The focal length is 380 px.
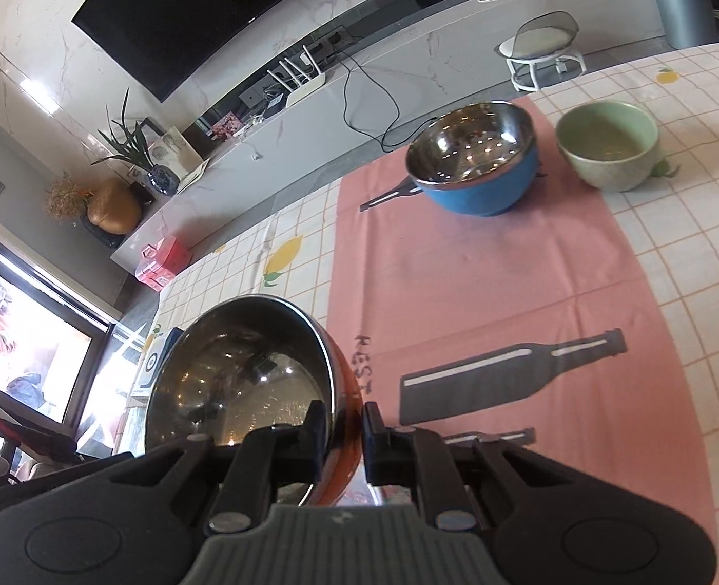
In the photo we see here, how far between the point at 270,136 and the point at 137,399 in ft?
4.195

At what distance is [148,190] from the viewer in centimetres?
196.2

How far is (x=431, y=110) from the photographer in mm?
1351

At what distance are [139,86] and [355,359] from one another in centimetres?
186.8

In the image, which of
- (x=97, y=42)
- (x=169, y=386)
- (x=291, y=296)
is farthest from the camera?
(x=97, y=42)

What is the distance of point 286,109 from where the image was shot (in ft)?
4.560

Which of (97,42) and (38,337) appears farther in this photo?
(38,337)

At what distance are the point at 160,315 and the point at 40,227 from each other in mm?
2019

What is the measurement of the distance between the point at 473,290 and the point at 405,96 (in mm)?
1256

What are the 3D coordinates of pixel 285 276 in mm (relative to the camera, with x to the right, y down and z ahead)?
(-93, -21, 480)

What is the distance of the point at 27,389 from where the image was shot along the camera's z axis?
6.422 feet

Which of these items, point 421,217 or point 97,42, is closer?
point 421,217

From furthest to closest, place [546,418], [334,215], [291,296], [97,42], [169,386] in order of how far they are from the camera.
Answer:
1. [97,42]
2. [334,215]
3. [291,296]
4. [546,418]
5. [169,386]

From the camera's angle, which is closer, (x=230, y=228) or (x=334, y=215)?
(x=334, y=215)

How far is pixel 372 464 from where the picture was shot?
0.087 meters

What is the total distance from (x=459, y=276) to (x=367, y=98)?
1.244 m

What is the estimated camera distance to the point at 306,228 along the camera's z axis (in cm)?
51.6

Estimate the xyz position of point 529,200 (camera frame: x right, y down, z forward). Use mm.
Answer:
(158, -87, 327)

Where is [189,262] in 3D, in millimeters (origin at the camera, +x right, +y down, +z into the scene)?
(-891, -167, 1890)

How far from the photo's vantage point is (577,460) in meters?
0.189

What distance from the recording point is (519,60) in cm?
94.1

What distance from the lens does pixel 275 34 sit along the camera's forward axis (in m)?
1.333

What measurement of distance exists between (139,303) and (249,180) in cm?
111.9
